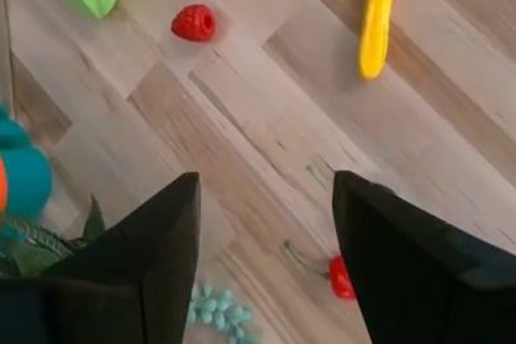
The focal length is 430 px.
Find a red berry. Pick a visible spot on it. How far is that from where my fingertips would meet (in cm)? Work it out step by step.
Where the fingertips would meet: at (272, 188), depth ≈ 10.9 cm
Red berry: at (192, 25), depth ≈ 25.0 cm
Ahead = object depth − fingertip depth = 25.0 − 10.9 = 14.1 cm
Right of the fingertips ≈ -3.3 cm
Down from the fingertips ≈ -7.2 cm
Total distance = √(ahead² + right² + down²) = √(14.1² + (-3.3)² + (-7.2)²) = 16.2 cm
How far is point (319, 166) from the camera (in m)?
0.252
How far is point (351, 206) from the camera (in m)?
0.091
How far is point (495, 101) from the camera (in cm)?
22.0
